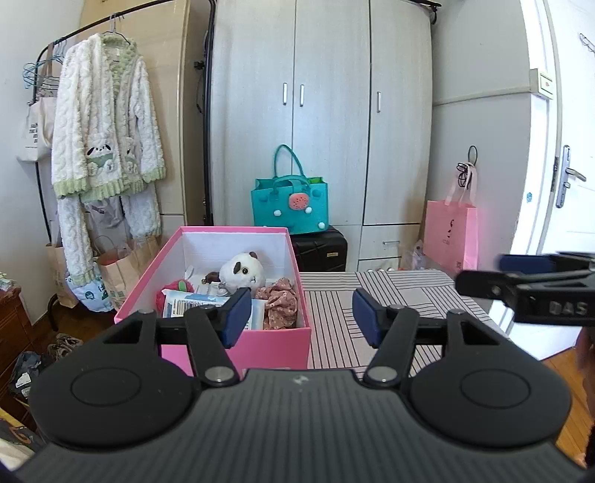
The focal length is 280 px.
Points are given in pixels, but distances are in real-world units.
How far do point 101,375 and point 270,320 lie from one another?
0.29 meters

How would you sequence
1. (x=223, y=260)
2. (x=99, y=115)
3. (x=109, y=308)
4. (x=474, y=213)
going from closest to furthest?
(x=223, y=260) → (x=99, y=115) → (x=474, y=213) → (x=109, y=308)

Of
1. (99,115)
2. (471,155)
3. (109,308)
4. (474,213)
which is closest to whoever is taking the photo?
(99,115)

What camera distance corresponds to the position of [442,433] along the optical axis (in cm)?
3.6

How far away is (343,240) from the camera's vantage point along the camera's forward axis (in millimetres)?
1084

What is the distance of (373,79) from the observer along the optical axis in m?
1.06

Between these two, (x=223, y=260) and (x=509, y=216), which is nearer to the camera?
(x=223, y=260)

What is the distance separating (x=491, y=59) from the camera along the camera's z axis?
0.69m

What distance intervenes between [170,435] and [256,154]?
1.14 metres

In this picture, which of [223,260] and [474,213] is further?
[474,213]

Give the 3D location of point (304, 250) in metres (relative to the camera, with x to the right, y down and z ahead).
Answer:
(0.019, 0.075, 1.039)

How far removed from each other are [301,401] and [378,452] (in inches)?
0.75

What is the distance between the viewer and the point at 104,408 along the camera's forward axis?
0.04m

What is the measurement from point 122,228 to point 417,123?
61.13 inches

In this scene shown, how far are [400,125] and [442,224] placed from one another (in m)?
0.49

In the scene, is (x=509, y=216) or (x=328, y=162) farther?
(x=328, y=162)

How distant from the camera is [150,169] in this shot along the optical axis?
1005 millimetres

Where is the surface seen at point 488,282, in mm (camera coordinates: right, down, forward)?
(109, 30, 130)

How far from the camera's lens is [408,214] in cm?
131.4

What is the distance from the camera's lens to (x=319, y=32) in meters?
0.96

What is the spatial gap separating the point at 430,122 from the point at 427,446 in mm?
1404

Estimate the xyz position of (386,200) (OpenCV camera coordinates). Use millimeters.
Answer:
(415, -144, 1270)

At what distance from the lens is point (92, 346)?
0.06 meters
